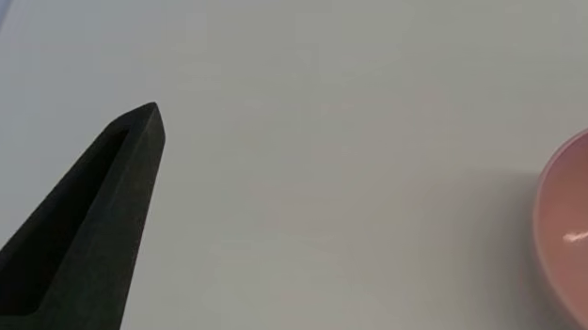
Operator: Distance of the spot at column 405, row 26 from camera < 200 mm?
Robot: no
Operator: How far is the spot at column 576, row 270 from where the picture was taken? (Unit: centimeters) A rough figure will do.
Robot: 39 cm
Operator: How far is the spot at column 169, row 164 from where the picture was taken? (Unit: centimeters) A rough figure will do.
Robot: 46 cm
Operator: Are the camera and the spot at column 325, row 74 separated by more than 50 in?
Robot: no
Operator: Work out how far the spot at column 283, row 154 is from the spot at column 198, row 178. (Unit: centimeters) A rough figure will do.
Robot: 6 cm
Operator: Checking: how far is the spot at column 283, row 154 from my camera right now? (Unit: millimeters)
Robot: 453 mm
